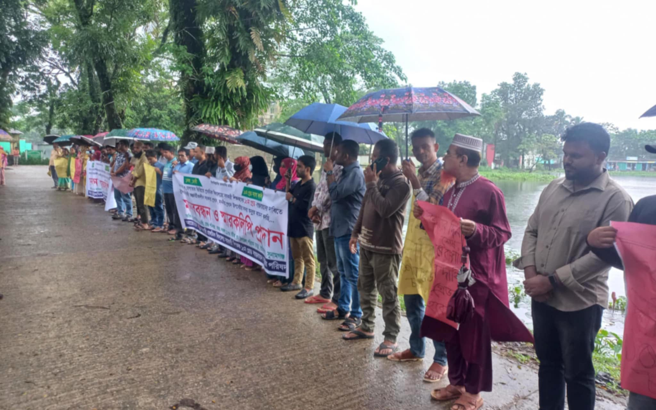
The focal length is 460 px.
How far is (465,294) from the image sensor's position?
2.90 meters

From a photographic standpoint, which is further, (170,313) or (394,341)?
(170,313)

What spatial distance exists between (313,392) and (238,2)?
8193 millimetres

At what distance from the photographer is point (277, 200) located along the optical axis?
5.63 metres

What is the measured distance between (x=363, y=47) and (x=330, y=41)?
122 cm

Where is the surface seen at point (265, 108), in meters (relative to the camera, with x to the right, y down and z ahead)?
(-1.45, -2.25, 10.66)

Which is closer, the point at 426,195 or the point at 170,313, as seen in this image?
the point at 426,195

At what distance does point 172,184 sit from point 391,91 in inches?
226

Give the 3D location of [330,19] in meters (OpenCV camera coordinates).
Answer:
(0.08, -6.12, 15.09)

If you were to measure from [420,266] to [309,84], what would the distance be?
13.6 m

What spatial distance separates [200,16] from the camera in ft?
32.4

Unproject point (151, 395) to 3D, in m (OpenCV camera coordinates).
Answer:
(-1.21, 1.30, 3.13)

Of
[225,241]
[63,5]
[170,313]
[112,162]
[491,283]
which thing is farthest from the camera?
[63,5]

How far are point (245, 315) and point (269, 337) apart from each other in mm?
636

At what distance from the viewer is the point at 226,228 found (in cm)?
695

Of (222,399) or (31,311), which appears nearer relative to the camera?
(222,399)

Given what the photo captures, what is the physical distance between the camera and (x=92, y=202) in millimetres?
14234

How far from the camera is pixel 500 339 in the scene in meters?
2.97

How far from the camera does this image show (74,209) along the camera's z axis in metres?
12.4

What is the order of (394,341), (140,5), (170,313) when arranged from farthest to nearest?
(140,5) > (170,313) > (394,341)

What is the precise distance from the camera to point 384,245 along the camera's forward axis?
3.82 m

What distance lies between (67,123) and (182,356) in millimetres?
24603

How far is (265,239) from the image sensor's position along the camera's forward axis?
5906 mm
